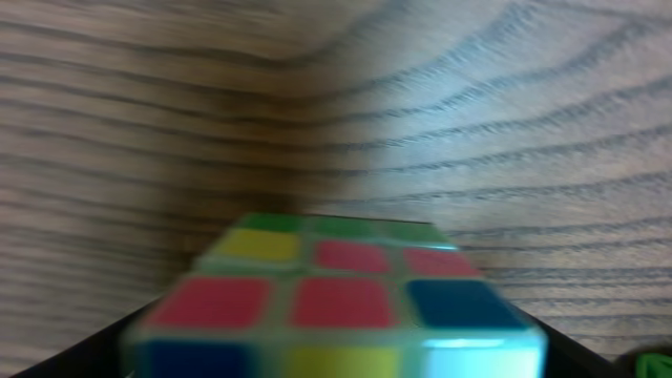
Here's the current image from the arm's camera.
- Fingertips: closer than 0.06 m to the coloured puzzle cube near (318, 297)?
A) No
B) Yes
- B
